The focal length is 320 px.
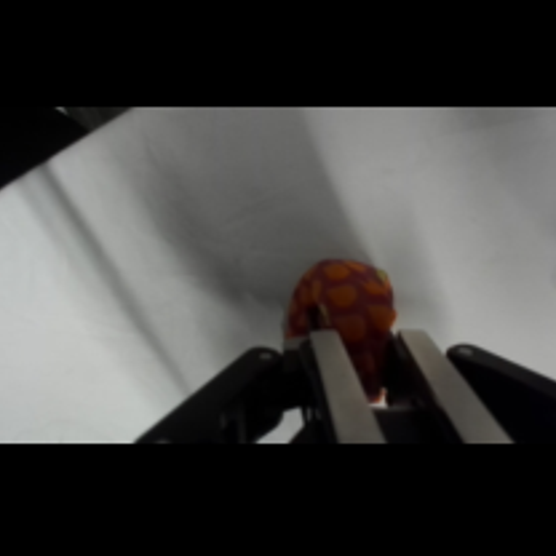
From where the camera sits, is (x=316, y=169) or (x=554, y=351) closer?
(x=316, y=169)

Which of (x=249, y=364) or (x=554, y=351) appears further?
(x=554, y=351)

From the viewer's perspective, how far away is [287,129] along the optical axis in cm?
14.8

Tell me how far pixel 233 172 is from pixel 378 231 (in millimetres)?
76

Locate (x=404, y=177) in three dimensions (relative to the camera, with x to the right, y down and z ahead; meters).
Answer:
(0.060, -0.048, 0.154)

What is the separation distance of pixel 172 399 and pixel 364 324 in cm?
12.5

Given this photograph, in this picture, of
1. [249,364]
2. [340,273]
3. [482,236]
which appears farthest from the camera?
[482,236]

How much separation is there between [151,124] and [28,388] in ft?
0.53

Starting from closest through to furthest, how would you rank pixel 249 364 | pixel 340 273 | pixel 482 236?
1. pixel 249 364
2. pixel 340 273
3. pixel 482 236

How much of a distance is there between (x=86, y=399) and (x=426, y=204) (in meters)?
0.21

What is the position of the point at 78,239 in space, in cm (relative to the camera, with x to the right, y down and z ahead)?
(-9.9, -1.9, 16.2)

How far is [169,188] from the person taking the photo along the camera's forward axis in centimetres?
15.5

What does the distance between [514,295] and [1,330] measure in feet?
0.90

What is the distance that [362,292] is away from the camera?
0.428 ft

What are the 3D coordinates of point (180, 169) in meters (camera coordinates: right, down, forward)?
(-0.046, -0.051, 0.153)

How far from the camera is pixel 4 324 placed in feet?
0.57

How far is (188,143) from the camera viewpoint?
15.0 centimetres

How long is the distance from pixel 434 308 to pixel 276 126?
12.2 centimetres

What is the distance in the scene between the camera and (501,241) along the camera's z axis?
0.531 feet

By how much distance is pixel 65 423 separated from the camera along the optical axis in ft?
0.62

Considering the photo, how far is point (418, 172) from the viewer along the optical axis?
6.04 inches

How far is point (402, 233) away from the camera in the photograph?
0.16 meters

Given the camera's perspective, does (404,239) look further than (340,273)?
Yes
